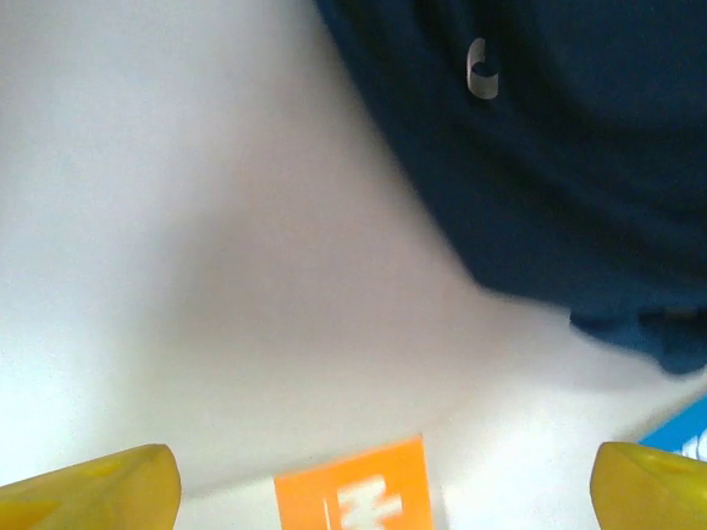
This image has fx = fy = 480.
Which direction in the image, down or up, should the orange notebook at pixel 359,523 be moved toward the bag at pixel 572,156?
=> Up
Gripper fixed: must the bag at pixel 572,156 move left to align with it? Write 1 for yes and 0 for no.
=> 1
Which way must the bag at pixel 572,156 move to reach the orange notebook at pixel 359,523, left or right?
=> Left
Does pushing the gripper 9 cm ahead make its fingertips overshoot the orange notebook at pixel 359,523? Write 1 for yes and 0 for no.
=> 1
